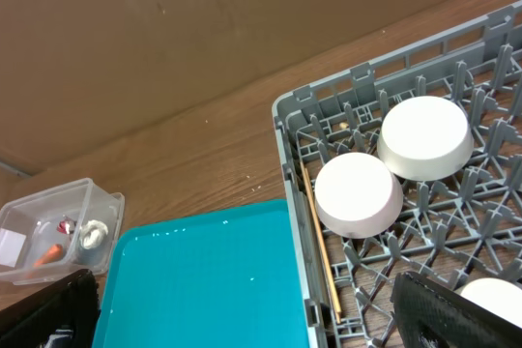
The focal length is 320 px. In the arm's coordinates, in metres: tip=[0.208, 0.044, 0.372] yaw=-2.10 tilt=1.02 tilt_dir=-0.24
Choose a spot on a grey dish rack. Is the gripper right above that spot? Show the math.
Grey dish rack: at (473, 231)
Where the gripper would land: (373, 338)
Error right in the image ≈ 0.140 m
Error up in the image ≈ 0.115 m
Image right, in the arm's axes = (cos(yaw), sin(yaw)) = (cos(-2.10), sin(-2.10)) = (-0.505, -0.863)
Image up, in the arm's axes = (-sin(yaw), cos(yaw)) = (0.863, -0.505)
Move = error right × image right + error up × image up = 0.140 × (-0.505, -0.863) + 0.115 × (0.863, -0.505) = (0.029, -0.179) m
Goal = tip + move = (0.208, 0.044) + (0.029, -0.179) = (0.237, -0.135) m
Length of the move = √(0.029² + (-0.179)²) = 0.181 m
Lined up (within 0.02 m)? 0.181 ≥ 0.02, so no
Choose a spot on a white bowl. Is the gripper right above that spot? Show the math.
White bowl: at (425, 144)
Where the gripper would land: (373, 338)
Error right in the image ≈ 0.109 m
Error up in the image ≈ 0.210 m
Image right, in the arm's axes = (cos(yaw), sin(yaw)) = (cos(-2.10), sin(-2.10)) = (-0.505, -0.863)
Image up, in the arm's axes = (-sin(yaw), cos(yaw)) = (0.863, -0.505)
Move = error right × image right + error up × image up = 0.109 × (-0.505, -0.863) + 0.210 × (0.863, -0.505) = (0.126, -0.200) m
Goal = tip + move = (0.208, 0.044) + (0.126, -0.200) = (0.334, -0.156) m
Length of the move = √(0.126² + (-0.200)²) = 0.236 m
Lined up (within 0.02 m)? 0.236 ≥ 0.02, so no
